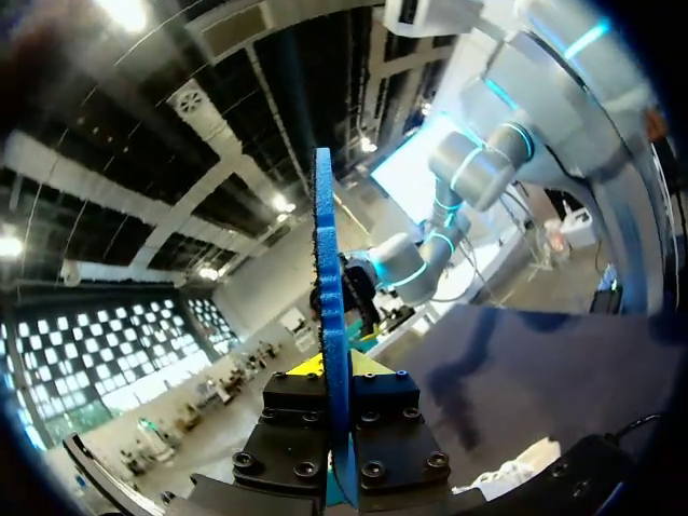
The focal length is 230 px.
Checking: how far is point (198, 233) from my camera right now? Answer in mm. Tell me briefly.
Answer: The depth of point (198, 233) is 6037 millimeters.
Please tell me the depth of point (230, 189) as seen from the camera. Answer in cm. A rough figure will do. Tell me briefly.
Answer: Measured from the camera, point (230, 189) is 587 centimeters away.
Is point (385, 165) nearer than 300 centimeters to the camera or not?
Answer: yes
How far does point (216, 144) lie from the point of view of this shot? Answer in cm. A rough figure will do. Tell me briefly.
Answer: Relative to the camera, point (216, 144) sits at a depth of 423 centimeters.
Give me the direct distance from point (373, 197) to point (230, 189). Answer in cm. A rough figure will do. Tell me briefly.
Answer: The actual distance between point (373, 197) and point (230, 189) is close to 465 centimeters.
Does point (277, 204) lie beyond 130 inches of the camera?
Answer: yes
